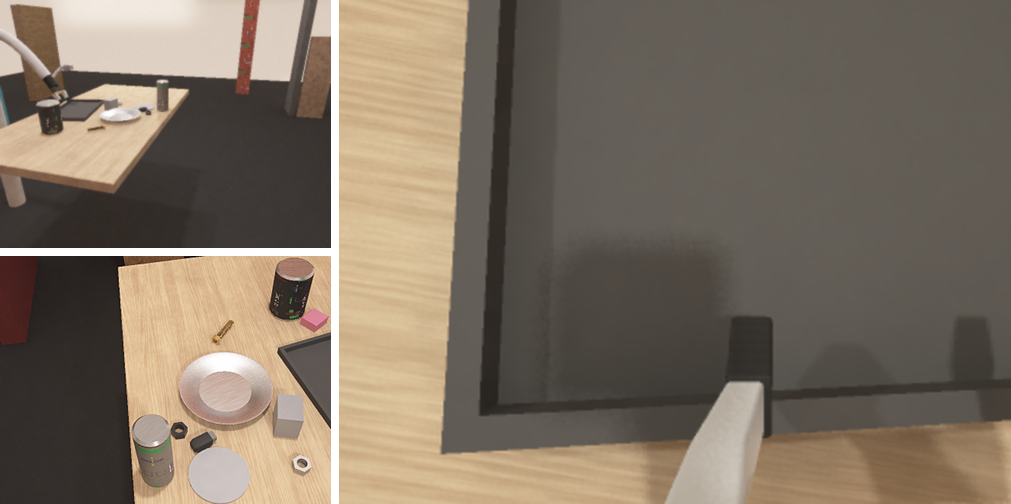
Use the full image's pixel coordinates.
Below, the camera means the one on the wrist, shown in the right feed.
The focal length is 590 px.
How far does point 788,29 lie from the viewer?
16.2 cm

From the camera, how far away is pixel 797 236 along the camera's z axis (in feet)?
0.524

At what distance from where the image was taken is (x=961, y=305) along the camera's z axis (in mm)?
157

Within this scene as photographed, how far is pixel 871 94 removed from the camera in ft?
0.526

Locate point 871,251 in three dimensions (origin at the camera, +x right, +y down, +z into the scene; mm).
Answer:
(55, 0, 159)

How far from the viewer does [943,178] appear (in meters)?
0.158

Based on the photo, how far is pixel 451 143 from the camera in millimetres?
168

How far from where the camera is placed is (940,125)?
15.9 cm

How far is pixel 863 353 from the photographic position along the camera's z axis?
0.517 ft

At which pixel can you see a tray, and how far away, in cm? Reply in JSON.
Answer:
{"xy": [894, 110], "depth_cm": 16.0}
